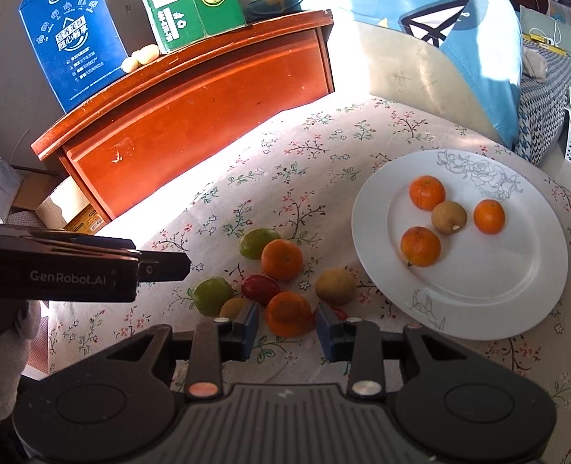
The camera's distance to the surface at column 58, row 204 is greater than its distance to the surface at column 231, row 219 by 0.10 m.
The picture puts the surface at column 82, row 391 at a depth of 0.04 m.
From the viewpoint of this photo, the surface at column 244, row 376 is 0.17 m away.
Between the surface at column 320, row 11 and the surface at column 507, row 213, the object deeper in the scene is the surface at column 320, row 11.
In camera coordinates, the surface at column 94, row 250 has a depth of 0.10 m.
